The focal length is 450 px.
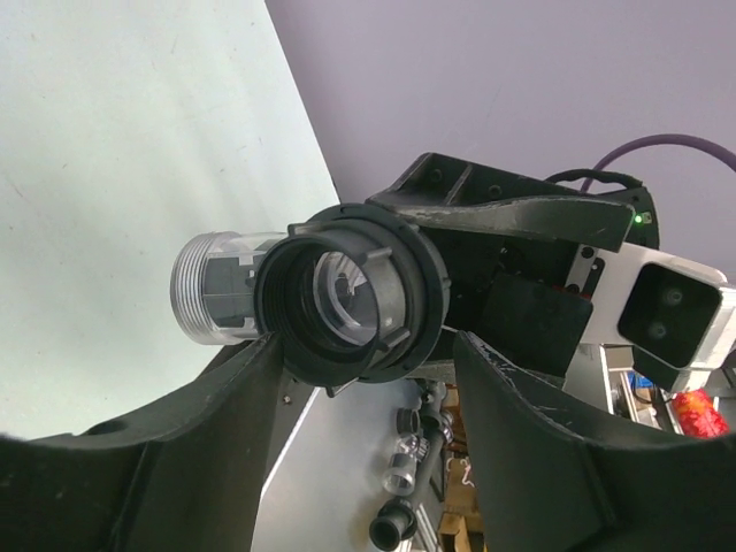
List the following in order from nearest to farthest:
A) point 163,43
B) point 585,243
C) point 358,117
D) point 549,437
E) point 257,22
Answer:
point 549,437
point 585,243
point 163,43
point 257,22
point 358,117

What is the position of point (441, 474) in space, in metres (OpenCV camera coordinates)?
(0.557, 1.573, 3.612)

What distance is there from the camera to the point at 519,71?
695 mm

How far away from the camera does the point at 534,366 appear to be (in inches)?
9.38

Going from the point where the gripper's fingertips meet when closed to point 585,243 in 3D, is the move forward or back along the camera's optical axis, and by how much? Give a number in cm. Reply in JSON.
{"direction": "forward", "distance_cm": 5.5}

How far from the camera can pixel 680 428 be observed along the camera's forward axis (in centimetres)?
370.8

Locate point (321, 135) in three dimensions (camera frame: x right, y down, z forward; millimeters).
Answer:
(-94, -268, 834)

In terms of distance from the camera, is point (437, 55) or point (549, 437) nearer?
point (549, 437)

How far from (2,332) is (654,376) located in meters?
0.40

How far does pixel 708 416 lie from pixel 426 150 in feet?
13.60

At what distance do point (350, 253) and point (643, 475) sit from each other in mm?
100

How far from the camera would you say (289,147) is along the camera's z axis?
2.269 feet

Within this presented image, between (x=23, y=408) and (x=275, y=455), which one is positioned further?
(x=275, y=455)

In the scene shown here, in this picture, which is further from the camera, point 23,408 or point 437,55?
point 437,55

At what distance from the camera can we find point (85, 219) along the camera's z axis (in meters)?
0.37

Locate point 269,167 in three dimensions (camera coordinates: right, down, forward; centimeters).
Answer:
(-14.5, -15.8, 63.3)

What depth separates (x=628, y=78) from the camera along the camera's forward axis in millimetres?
660

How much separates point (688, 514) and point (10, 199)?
0.41m

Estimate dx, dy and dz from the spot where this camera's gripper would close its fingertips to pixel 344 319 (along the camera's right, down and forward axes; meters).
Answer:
(-0.008, -0.003, 0.015)

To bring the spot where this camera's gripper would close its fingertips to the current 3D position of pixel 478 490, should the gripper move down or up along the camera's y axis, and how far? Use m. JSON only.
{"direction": "down", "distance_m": 0.037}

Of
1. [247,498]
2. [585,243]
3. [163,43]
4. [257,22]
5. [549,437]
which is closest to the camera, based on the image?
[549,437]

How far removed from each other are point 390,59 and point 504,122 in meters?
0.21

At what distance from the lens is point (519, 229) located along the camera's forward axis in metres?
0.20

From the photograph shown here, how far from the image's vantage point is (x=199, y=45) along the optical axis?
531mm

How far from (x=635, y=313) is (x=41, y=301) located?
0.40m

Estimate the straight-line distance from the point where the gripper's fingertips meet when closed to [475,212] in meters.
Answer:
0.07

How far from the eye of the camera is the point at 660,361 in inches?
8.52
